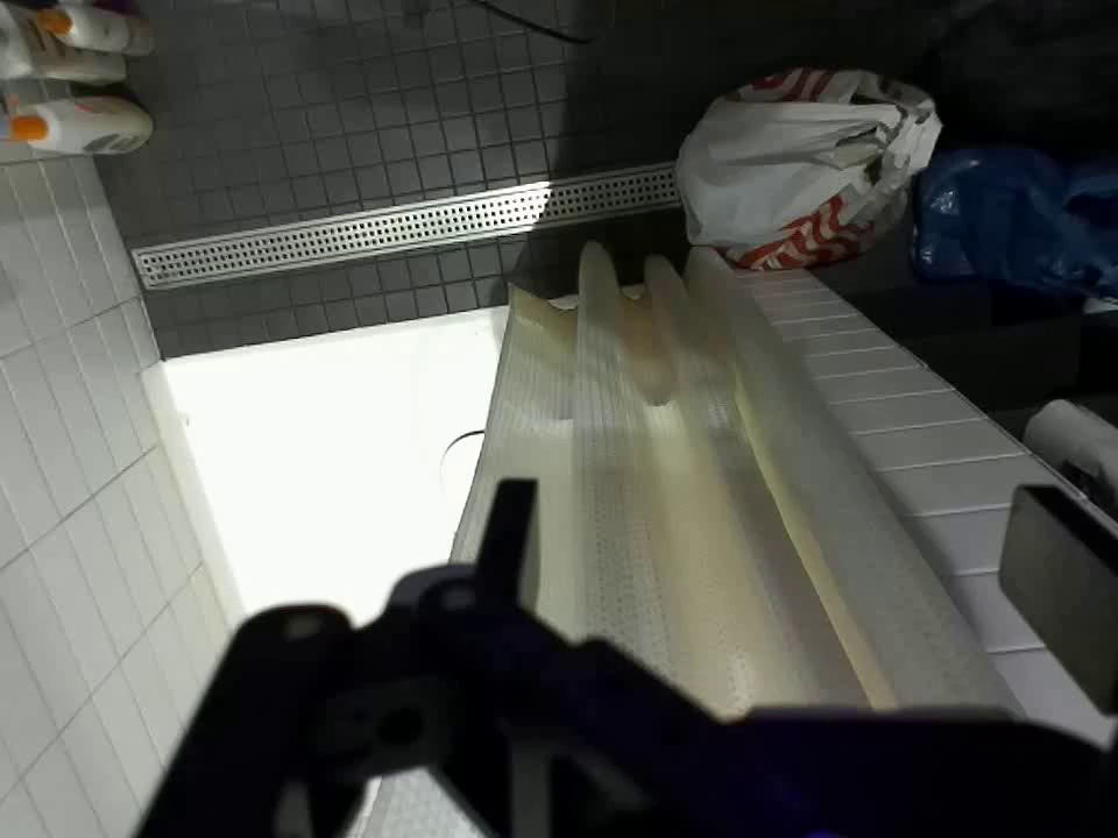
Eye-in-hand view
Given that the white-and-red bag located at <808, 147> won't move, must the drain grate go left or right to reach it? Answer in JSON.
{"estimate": "right"}
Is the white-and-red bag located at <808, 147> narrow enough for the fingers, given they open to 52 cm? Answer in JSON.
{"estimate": true}
